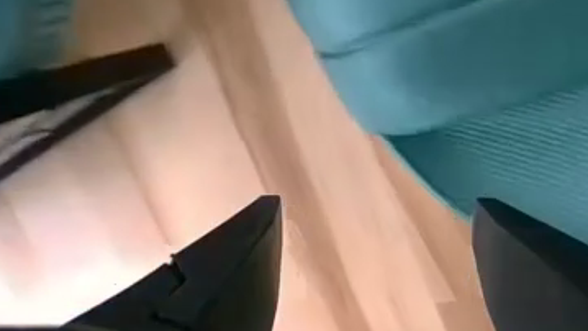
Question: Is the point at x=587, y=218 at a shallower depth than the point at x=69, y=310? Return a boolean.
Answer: true

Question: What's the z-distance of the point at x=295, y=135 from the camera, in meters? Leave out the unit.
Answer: 0.195

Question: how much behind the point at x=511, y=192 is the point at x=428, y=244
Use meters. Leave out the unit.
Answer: 0.048

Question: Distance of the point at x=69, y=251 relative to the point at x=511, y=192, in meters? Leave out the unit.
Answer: 0.205

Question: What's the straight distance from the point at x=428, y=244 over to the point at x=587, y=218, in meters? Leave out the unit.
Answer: 0.063

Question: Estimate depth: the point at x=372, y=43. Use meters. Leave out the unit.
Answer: 0.118

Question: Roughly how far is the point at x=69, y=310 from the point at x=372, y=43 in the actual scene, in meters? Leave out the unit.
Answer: 0.224

